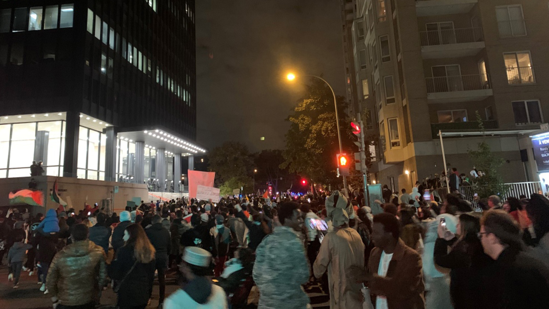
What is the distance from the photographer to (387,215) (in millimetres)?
3457

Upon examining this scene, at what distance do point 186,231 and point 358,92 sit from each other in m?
30.2

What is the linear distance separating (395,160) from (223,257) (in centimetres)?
1830

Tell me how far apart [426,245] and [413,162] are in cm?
1939

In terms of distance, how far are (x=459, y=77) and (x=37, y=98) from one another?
111 feet

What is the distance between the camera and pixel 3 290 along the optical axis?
9.28 m

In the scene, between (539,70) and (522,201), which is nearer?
(522,201)

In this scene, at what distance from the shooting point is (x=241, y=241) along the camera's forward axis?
9.27m

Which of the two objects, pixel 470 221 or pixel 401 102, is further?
pixel 401 102

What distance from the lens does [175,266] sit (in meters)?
12.7

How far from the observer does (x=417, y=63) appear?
874 inches

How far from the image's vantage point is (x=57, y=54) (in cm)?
2902

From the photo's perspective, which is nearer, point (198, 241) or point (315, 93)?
point (198, 241)

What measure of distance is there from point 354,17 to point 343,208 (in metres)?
37.5

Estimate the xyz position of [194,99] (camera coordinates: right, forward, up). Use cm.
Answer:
(-1433, 5894, 977)

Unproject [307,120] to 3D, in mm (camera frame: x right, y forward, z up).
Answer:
(2795, 28062, 2892)

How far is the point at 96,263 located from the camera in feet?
14.7

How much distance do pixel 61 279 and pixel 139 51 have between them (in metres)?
41.5

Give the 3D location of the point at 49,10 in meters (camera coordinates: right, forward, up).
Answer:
(-20.49, 29.95, 13.09)

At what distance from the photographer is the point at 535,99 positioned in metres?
21.2

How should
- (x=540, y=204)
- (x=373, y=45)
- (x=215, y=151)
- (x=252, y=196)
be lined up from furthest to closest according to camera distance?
(x=215, y=151) > (x=252, y=196) > (x=373, y=45) > (x=540, y=204)

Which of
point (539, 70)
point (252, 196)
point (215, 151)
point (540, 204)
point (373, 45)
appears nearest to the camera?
point (540, 204)

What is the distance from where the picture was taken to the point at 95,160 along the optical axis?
31.7 meters
